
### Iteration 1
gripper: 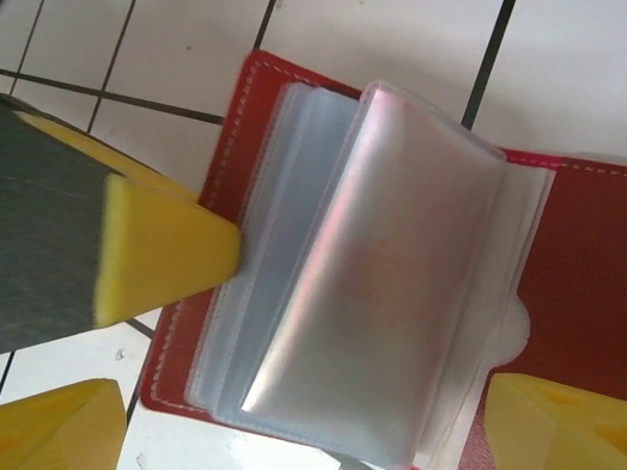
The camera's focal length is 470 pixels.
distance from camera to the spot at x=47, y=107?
11.0 inches.
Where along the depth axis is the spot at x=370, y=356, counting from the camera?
4.7 inches.
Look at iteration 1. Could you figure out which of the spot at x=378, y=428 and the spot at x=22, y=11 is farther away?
The spot at x=22, y=11.

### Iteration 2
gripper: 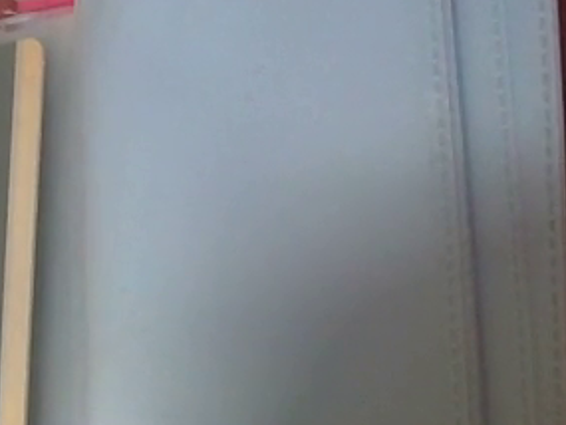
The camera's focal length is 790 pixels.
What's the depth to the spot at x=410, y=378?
3.7 inches.
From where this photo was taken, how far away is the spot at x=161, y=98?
4.5 inches.
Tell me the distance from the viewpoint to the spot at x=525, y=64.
3.6 inches.
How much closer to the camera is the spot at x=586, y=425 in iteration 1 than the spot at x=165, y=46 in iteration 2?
1.8 inches.
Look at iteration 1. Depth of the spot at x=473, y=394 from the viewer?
5.6 inches.

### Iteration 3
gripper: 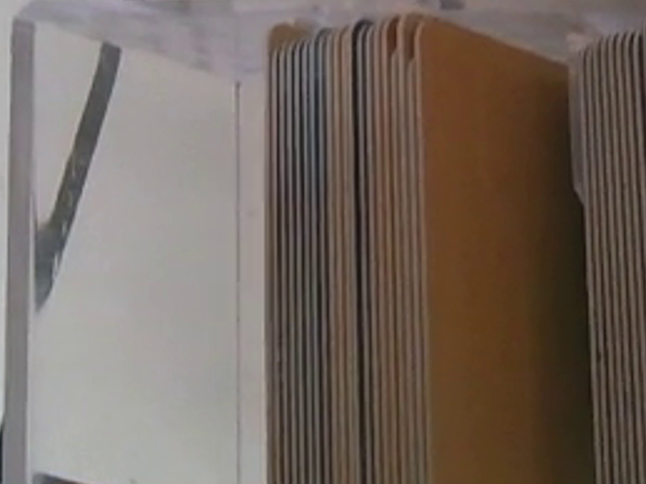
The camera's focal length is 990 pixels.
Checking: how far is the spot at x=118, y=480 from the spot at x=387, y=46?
4.3 inches.

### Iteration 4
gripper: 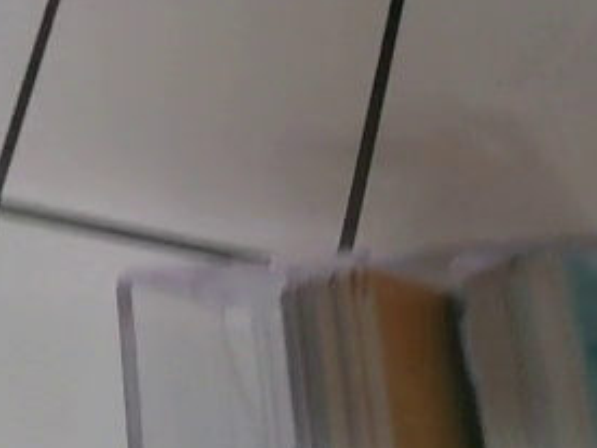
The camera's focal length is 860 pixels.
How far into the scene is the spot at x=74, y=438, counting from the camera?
8.5 inches.
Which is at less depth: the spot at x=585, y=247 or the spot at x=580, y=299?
The spot at x=580, y=299.

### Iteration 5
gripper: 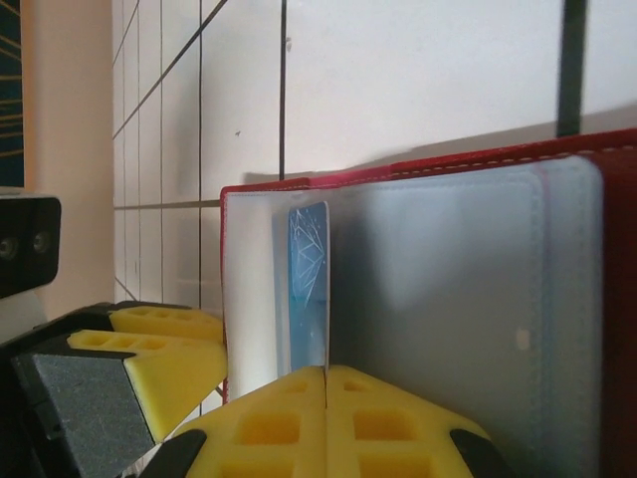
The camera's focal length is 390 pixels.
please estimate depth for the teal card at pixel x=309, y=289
4.1 inches.
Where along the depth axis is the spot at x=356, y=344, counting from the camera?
3.9 inches.

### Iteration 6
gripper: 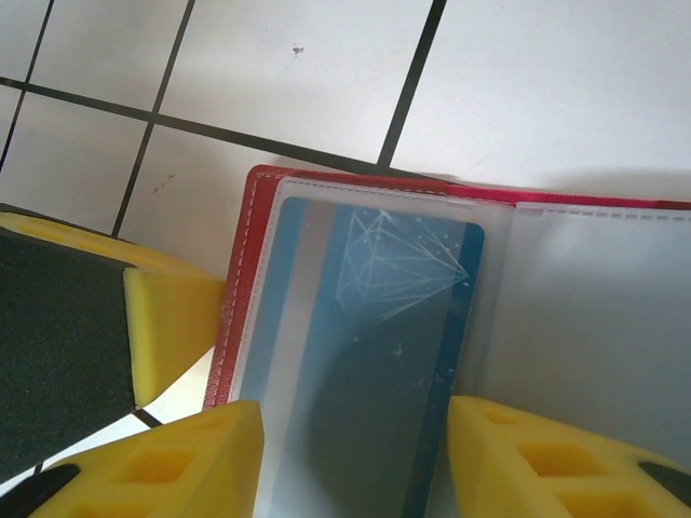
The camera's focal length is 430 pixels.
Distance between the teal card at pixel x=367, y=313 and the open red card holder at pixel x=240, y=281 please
1.6 inches.
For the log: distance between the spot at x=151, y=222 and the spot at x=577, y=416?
5.7 inches.
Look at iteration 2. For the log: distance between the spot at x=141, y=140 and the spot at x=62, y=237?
0.8 inches.
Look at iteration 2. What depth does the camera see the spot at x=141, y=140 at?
4.6 inches.
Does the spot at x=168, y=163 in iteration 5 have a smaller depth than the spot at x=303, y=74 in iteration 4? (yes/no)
No.
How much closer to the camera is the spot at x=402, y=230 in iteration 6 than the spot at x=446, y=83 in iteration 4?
5.5 inches.
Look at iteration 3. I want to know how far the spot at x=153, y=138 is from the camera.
7.2 inches.
